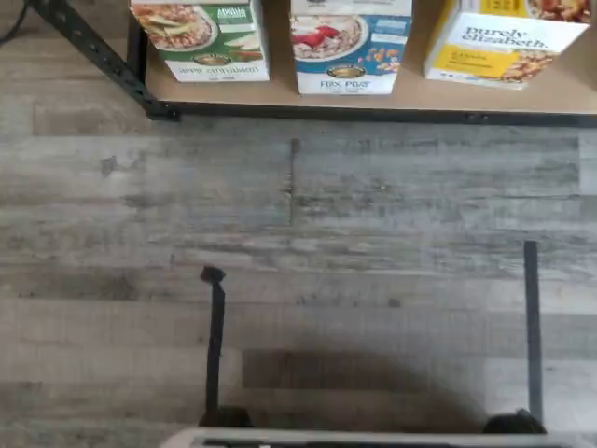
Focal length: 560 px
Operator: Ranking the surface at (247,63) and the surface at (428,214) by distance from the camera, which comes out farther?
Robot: Probably the surface at (428,214).
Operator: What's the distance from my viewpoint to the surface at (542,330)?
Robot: The depth is 81.3 cm.
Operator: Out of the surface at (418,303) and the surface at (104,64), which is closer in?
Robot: Should be the surface at (104,64).
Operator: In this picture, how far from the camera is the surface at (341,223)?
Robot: Around 83.6 cm.
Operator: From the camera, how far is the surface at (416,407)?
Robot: It's roughly 81.5 cm from the lens.
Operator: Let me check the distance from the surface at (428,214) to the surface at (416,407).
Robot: Roughly 28.0 cm in a straight line.
